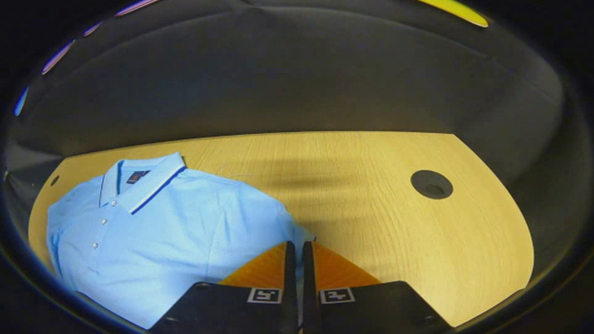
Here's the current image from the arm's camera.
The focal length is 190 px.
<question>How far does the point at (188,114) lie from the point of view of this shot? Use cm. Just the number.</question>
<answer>25.4</answer>
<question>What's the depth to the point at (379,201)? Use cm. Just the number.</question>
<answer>18.4</answer>
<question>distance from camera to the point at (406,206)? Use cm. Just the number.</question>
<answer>17.4</answer>
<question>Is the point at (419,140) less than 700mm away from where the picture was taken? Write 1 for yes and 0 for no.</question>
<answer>1</answer>
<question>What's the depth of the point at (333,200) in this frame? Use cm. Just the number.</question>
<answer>19.0</answer>
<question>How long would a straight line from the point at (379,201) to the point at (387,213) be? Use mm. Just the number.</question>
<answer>18</answer>
